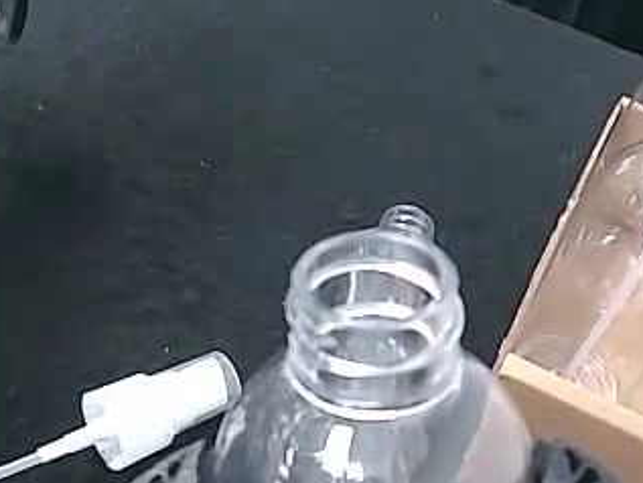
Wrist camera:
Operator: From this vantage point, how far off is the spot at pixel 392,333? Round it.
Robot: I'd say 0.10 m.
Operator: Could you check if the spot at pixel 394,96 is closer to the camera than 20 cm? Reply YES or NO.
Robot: NO
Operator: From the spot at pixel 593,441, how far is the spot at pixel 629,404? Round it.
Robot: Around 0.09 m, point to point.
